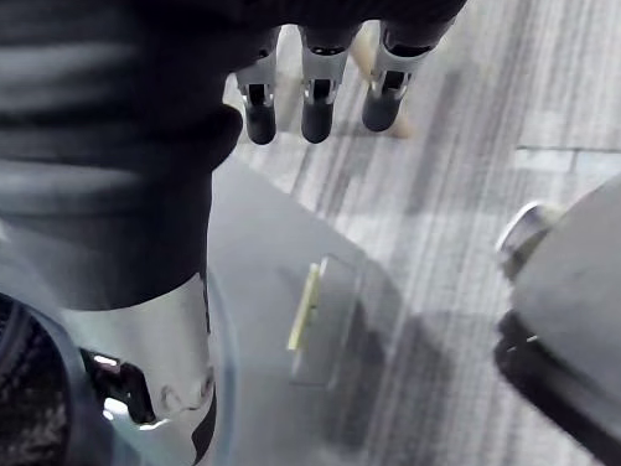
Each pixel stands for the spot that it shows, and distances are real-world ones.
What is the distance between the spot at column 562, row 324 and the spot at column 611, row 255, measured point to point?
about 1.2 in
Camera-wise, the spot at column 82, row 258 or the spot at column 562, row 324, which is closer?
the spot at column 82, row 258
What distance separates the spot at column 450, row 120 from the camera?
about 23.9 in
